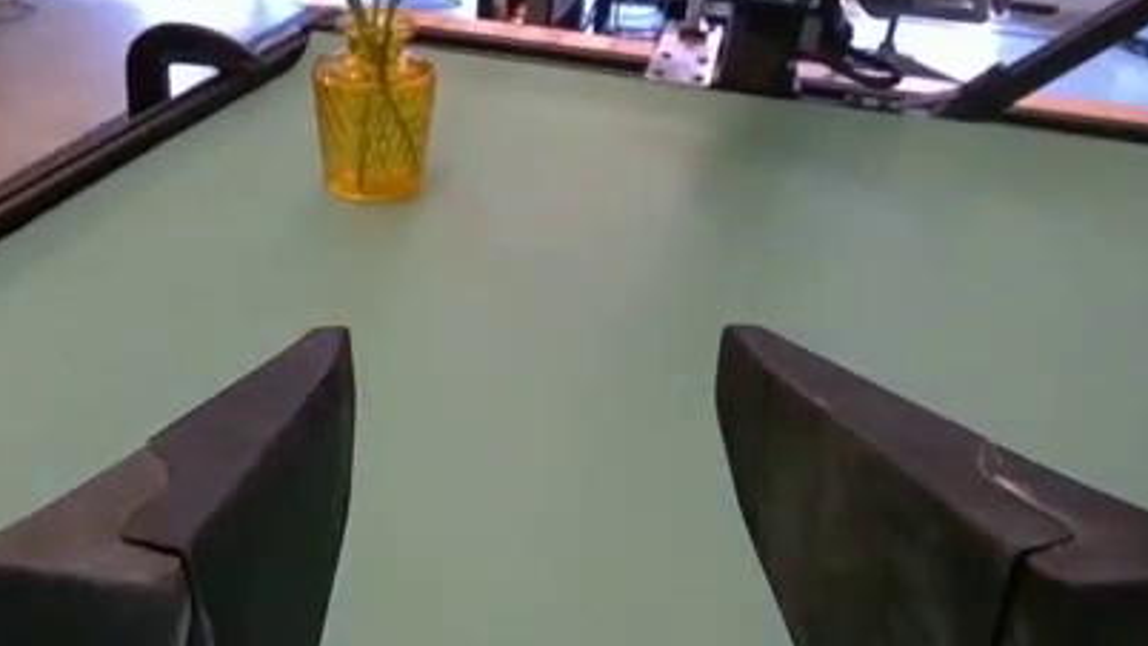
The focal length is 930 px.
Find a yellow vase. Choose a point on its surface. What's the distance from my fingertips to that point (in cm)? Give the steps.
Where the fingertips would meet: at (538, 374), depth ≈ 11.0 cm
Yellow vase: at (375, 78), depth ≈ 51.2 cm
Ahead = object depth − fingertip depth = 51.2 − 11.0 = 40.2 cm
Right of the fingertips ≈ -5.3 cm
Down from the fingertips ≈ -9.3 cm
Total distance = √(ahead² + right² + down²) = √(40.2² + (-5.3)² + (-9.3)²) = 41.6 cm
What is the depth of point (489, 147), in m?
0.616
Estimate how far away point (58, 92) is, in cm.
302.5
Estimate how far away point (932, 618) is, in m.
0.067
